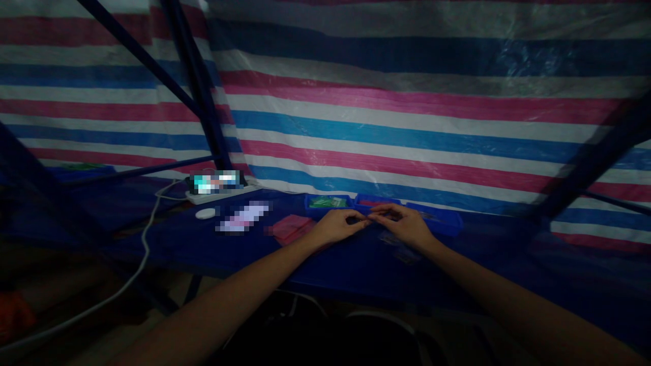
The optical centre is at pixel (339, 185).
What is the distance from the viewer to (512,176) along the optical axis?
525mm

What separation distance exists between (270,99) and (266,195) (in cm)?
47.8

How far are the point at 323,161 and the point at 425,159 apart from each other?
0.365 m

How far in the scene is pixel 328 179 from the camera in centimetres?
63.1

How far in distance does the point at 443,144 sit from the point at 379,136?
0.711 ft

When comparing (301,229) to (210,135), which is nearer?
(301,229)

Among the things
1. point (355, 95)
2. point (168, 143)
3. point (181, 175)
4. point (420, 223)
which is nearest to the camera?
point (420, 223)

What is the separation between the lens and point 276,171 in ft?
2.226

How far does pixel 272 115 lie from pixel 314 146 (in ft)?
0.605

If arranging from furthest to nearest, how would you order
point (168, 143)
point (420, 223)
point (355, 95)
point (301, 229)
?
point (168, 143) → point (355, 95) → point (301, 229) → point (420, 223)

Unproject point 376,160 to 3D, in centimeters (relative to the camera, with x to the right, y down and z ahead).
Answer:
(13.4, -12.1, 60.0)

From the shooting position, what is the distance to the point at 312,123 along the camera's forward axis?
0.543 m

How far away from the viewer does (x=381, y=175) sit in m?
0.617

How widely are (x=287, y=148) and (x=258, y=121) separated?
0.156m

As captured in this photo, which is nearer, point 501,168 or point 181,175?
point 501,168

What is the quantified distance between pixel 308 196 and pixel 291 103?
1.295ft

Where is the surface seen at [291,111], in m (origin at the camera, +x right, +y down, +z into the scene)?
(-0.154, -0.312, 0.530)

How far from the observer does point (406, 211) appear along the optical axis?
345mm

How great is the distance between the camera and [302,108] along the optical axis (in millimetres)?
526

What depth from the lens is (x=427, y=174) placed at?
0.605 m

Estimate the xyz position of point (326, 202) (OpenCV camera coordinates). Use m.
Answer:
(-0.040, 0.071, 0.509)

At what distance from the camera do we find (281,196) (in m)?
0.744

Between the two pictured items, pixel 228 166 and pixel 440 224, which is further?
pixel 228 166
